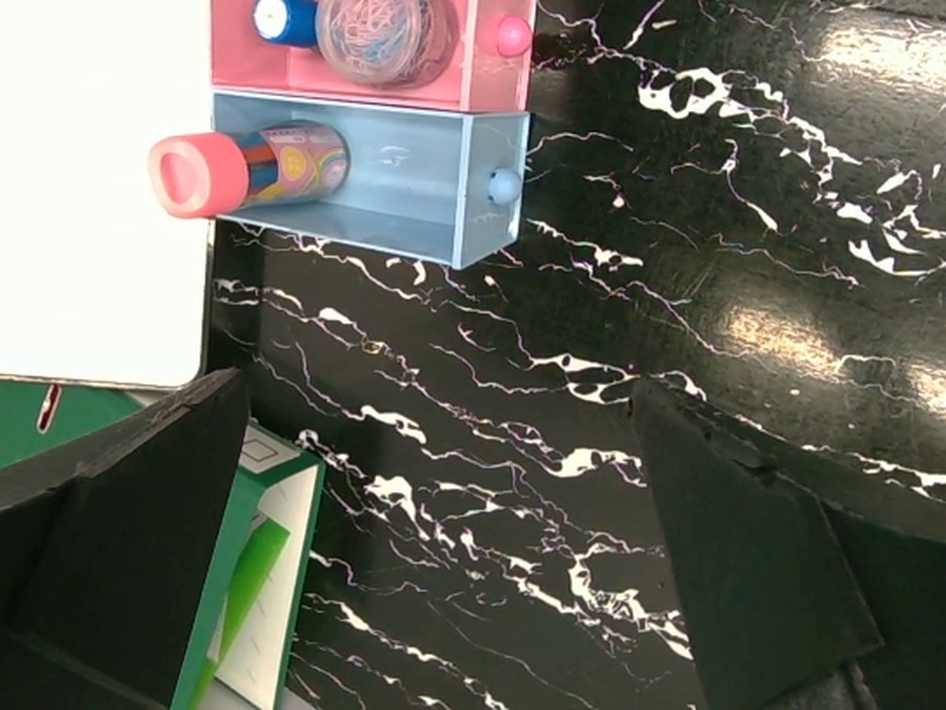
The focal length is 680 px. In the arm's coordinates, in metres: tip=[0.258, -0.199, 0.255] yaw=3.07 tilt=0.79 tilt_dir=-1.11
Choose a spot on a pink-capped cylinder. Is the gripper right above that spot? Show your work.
Pink-capped cylinder: at (207, 174)
Spot straight below the gripper: (651, 252)
Offset right in the picture ≈ -0.188 m
Offset up in the picture ≈ 0.040 m
Picture right, in the arm's axes = (cos(yaw), sin(yaw)) = (cos(3.07), sin(3.07)) = (-0.997, 0.072)
Picture up, in the arm's axes = (-sin(yaw), cos(yaw)) = (-0.072, -0.997)
Move = offset right × picture right + offset up × picture up = -0.188 × (-0.997, 0.072) + 0.040 × (-0.072, -0.997) = (0.185, -0.053) m
Goal = tip + move = (0.258, -0.199) + (0.185, -0.053) = (0.443, -0.252) m
Length of the move = √(0.185² + (-0.053)²) = 0.192 m
Lined up (within 0.02 m)? 0.192 ≥ 0.02, so no
